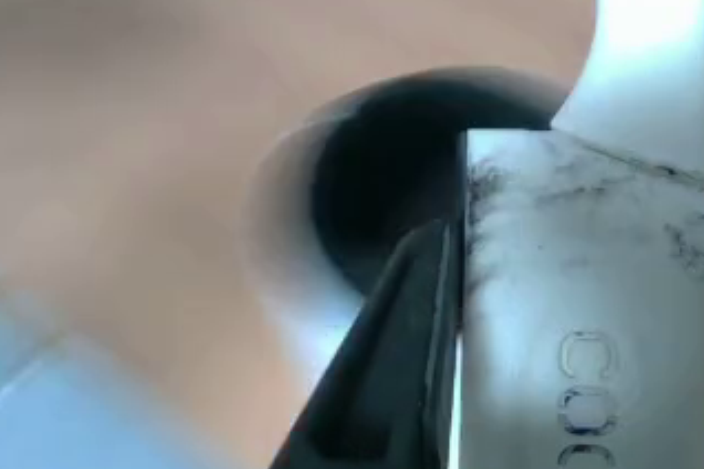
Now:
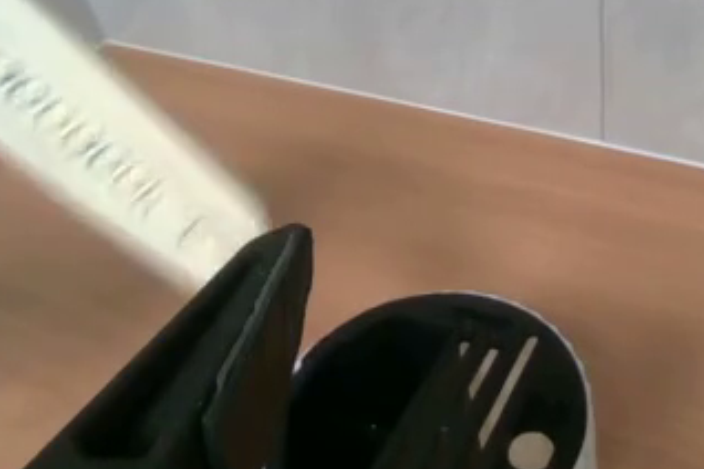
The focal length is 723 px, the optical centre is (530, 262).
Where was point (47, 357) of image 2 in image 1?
[45, 93]
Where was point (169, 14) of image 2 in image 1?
out of view
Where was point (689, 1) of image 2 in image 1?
out of view
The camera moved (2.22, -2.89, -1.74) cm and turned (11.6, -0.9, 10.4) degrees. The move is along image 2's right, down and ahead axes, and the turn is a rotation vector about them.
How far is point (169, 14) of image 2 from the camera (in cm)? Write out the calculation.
Same point in image 1: out of view, so can't triangulate
Estimated depth ≈ 92.8 cm
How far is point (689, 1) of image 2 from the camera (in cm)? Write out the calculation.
Same point in image 1: out of view, so can't triangulate
Estimated depth ≈ 60.8 cm
